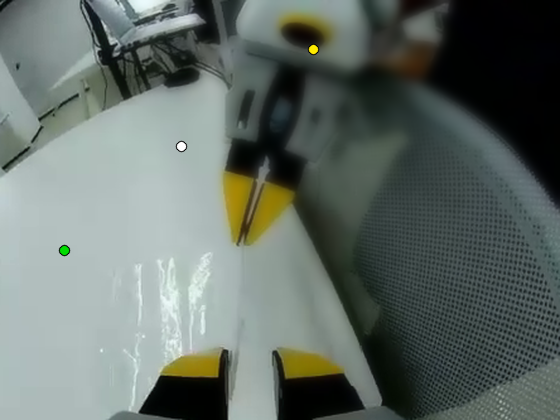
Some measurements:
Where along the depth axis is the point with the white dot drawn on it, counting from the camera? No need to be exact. 42 cm
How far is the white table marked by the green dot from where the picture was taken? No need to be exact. 30 cm
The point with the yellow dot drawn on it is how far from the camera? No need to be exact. 13 cm
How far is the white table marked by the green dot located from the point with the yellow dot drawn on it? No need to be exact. 41 cm
